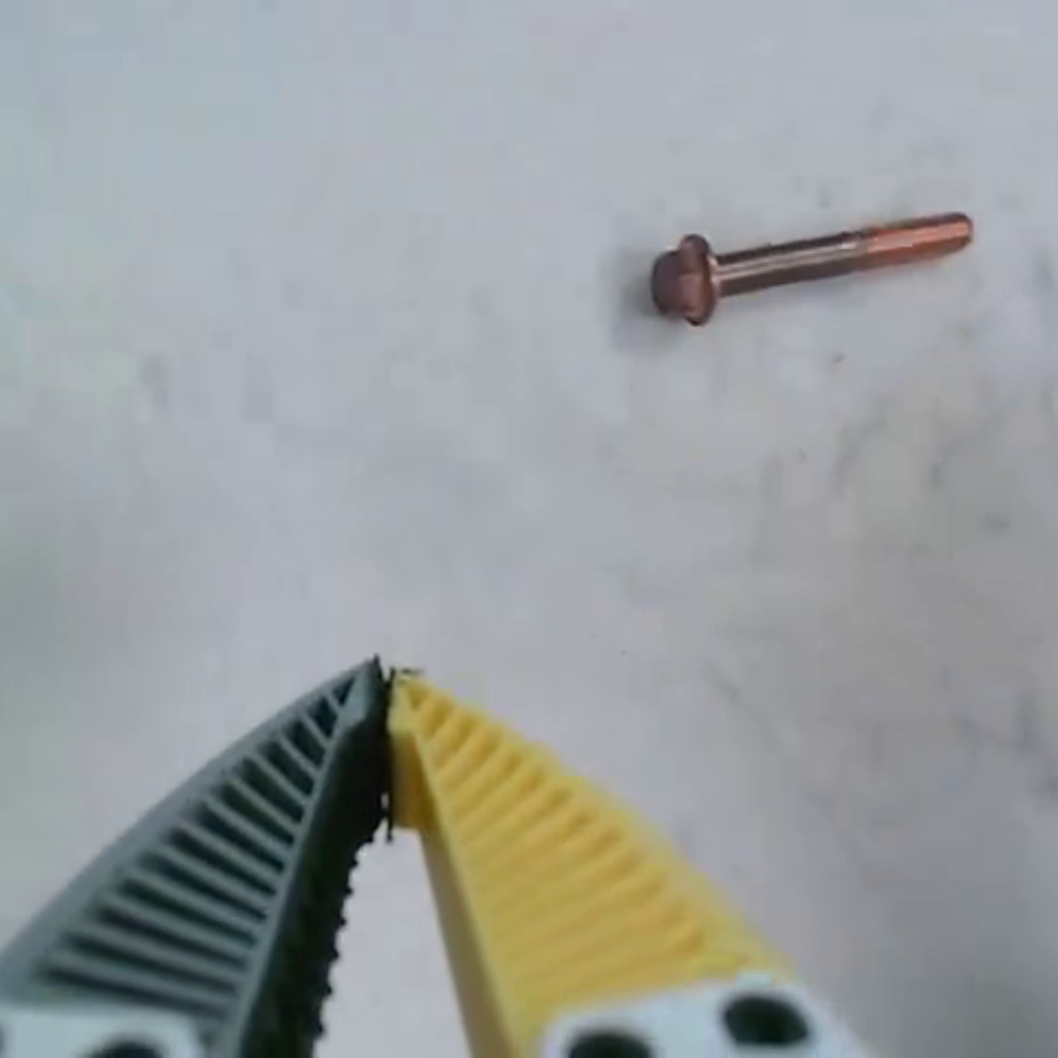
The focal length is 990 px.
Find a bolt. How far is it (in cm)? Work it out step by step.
Position in the image: (810, 256)
Opposite edges: (650, 292), (913, 218)
Size in the image = sqrt((913 - 650)^2 + (292 - 218)^2) = 273 px
Physical size ≈ 6.7 cm
Depth = focal length * physical size / size in the image = 990 * 6.7 / 273 = 24.3 cm
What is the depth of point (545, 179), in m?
0.25
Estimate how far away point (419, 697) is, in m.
0.12
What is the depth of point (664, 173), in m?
0.25
